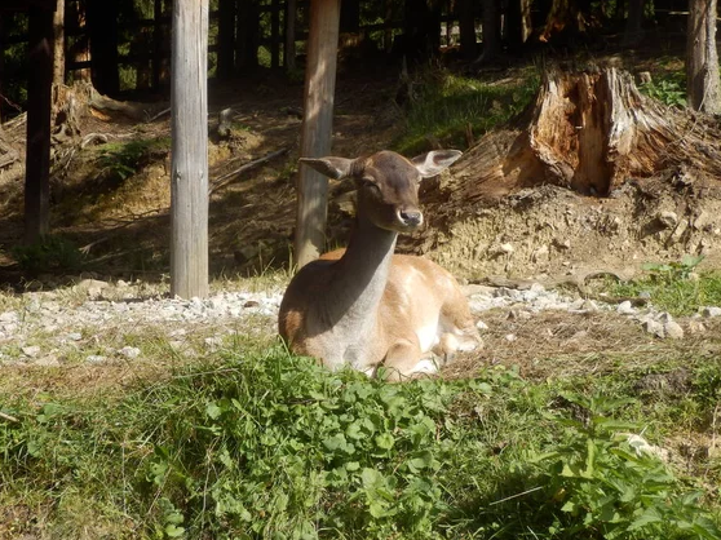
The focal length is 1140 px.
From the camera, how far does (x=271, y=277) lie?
36.1 feet

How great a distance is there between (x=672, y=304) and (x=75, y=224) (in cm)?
1018

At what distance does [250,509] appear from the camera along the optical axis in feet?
19.0

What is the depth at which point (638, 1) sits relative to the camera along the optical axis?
58.5 ft

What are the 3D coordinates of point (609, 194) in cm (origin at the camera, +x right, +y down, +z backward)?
(241, -73, -1102)

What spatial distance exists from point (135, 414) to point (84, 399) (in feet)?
1.45

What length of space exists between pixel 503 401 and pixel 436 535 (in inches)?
43.5

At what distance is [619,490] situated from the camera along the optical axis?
505cm

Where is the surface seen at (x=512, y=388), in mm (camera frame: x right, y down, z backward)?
(868, 676, -6510)

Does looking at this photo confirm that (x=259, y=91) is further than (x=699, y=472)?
Yes

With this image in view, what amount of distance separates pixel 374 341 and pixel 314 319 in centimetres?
46

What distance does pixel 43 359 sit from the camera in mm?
7883

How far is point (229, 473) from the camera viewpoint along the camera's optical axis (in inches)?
234

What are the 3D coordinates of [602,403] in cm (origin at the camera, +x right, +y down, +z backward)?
(118, 65, -554)

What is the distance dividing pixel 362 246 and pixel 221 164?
395 inches

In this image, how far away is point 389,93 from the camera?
18.2m

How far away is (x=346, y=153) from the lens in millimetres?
15588

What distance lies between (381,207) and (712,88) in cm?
593

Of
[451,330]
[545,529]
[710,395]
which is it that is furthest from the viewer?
[451,330]

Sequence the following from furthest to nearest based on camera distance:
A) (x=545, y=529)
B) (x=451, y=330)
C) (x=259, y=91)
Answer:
1. (x=259, y=91)
2. (x=451, y=330)
3. (x=545, y=529)

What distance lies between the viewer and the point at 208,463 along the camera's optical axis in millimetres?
5980

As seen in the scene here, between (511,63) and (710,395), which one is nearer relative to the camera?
(710,395)

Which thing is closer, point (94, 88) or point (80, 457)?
point (80, 457)
